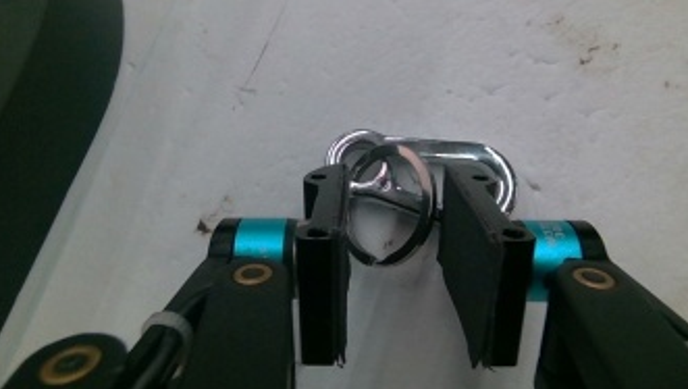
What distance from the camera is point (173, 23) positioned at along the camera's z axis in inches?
5.51

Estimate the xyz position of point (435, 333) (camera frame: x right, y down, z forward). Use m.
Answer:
(0.023, 0.034, 0.112)

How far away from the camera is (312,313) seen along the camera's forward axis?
76 millimetres

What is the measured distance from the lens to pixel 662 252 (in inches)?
4.29

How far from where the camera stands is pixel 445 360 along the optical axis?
0.110m

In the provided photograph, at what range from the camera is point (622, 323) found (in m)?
0.059

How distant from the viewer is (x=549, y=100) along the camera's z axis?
0.120 meters

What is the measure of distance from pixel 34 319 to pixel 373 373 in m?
0.094

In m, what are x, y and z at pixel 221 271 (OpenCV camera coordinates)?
(-0.019, 0.012, 0.072)

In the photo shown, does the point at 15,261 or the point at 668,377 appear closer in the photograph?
the point at 668,377

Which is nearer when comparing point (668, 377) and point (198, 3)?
point (668, 377)

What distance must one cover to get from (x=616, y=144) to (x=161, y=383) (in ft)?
0.382

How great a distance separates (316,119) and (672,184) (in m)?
0.094

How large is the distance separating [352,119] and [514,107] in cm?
4.4

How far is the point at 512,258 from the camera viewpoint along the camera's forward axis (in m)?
0.069

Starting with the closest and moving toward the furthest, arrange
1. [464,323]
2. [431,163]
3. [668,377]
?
[668,377] → [464,323] → [431,163]

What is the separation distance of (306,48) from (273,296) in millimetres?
89

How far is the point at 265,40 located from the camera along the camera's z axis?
13.5cm

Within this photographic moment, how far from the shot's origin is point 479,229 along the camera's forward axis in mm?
75

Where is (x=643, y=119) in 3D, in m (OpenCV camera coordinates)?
(0.079, -0.020, 0.116)

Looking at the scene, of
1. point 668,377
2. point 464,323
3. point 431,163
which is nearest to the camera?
point 668,377

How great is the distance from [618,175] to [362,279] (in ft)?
0.233
